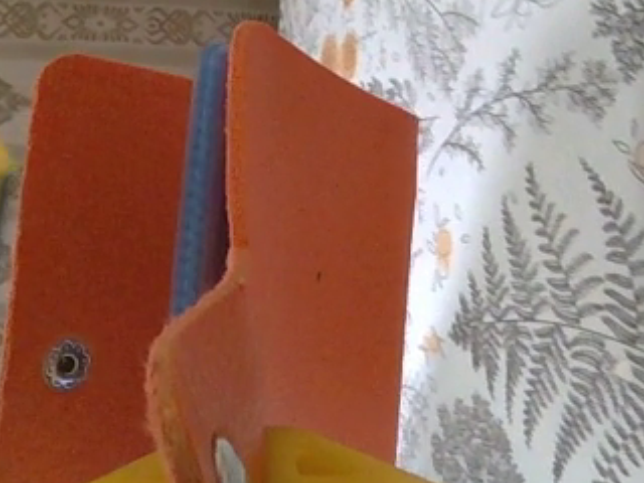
Seen from the camera, the point at [463, 473] lies at a depth of 0.32 m.
The z-distance from the camera to the point at [246, 55] is 0.10 m.
The distance from the camera to the point at [600, 467] is 0.24 m.
For the point at [89, 180] versus the point at [182, 59], the deeper object is the point at [182, 59].
